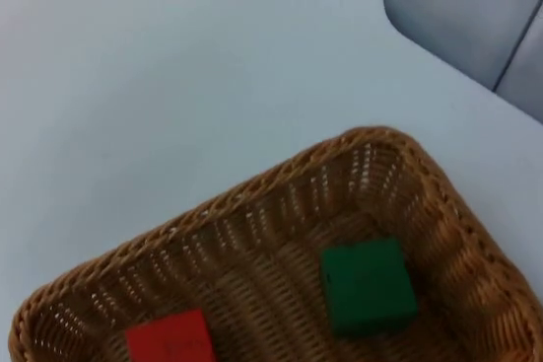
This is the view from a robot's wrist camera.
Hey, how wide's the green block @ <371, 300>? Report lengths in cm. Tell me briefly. Approximately 5.1 centimeters.
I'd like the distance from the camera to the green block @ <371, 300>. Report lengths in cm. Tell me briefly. That's 36.2 centimeters.
